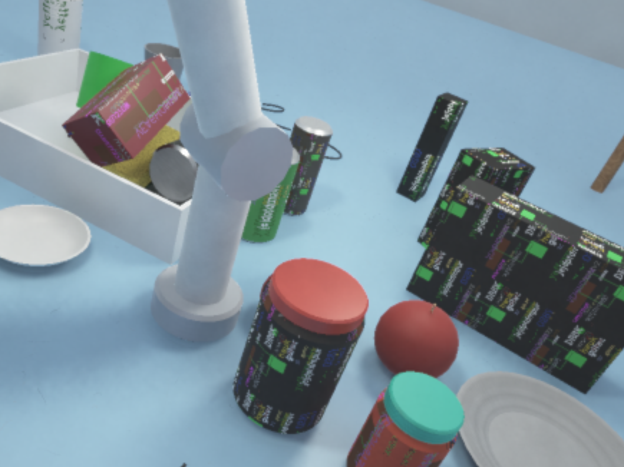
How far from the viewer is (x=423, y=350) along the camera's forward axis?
0.554 meters

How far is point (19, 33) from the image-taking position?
1.118 m

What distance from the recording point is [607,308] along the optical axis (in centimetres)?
62.9

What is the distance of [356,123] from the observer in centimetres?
123.2

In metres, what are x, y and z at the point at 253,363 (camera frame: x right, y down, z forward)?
(-0.049, 0.108, 0.466)

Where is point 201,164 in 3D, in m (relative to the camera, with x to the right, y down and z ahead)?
(-0.094, -0.059, 0.474)

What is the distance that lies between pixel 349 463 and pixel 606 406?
354 millimetres

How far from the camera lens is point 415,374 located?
456mm

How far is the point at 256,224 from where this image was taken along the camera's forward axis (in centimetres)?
70.8

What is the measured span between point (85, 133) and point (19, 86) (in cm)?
28.9

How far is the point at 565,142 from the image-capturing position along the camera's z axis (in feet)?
5.170

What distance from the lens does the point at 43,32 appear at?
0.957 m

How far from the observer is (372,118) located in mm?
1295

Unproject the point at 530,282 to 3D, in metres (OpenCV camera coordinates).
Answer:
(0.242, 0.056, 0.660)

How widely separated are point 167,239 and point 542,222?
0.417 metres
